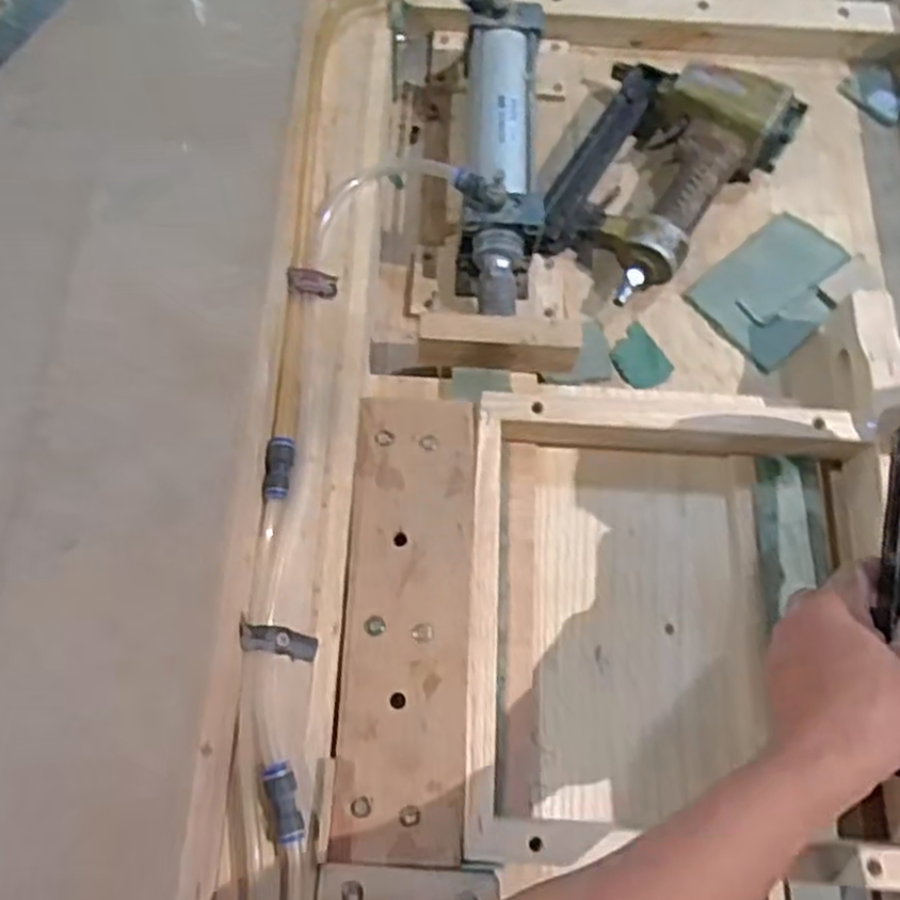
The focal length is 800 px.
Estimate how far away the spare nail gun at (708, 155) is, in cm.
66.0
